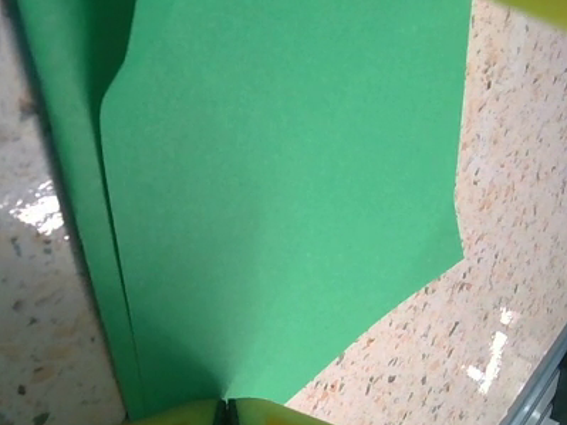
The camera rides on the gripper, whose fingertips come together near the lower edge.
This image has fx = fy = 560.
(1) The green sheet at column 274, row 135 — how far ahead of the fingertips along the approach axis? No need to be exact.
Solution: 0.01 metres.
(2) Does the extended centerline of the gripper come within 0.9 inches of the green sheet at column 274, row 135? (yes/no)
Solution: No.
